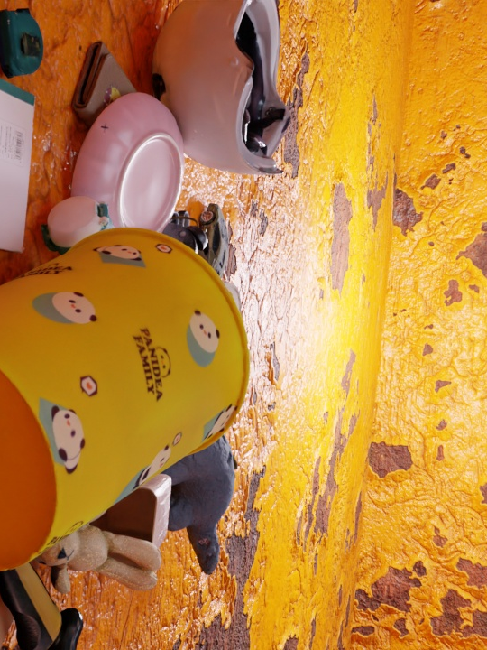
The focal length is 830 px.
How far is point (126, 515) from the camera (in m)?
0.90
